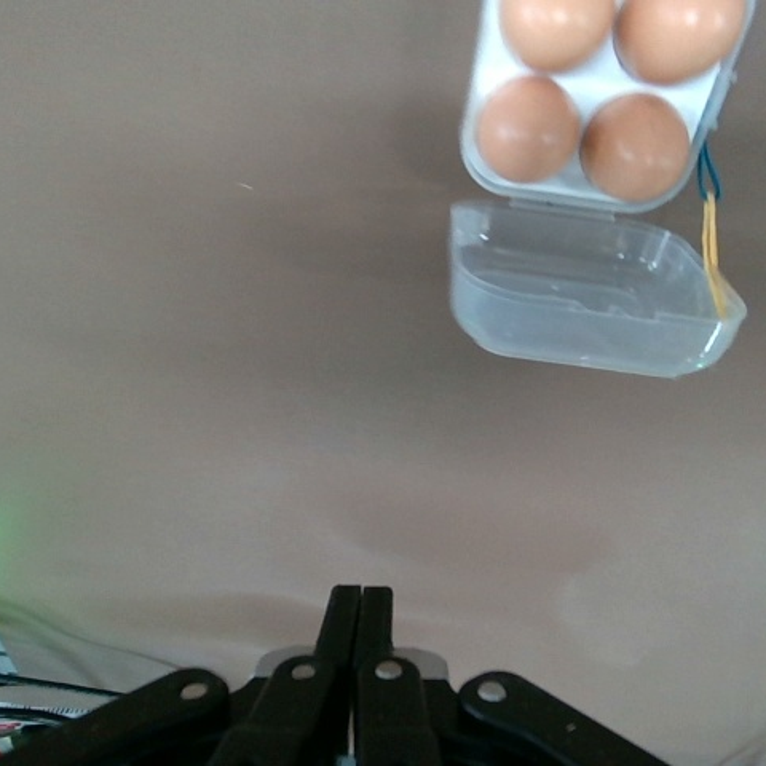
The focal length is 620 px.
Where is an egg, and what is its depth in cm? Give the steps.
Location: (551, 35)
Endpoints: (503, 35), (607, 35)
Apparent span = 607 - 503 = 104 px
Physical span: about 3.9 cm
Distance = focal length * physical span / apparent span = 620 * 3.9 / 104 = 23.2 cm
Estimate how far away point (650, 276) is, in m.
0.269
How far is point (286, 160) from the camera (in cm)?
30.7
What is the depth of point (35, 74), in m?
0.288
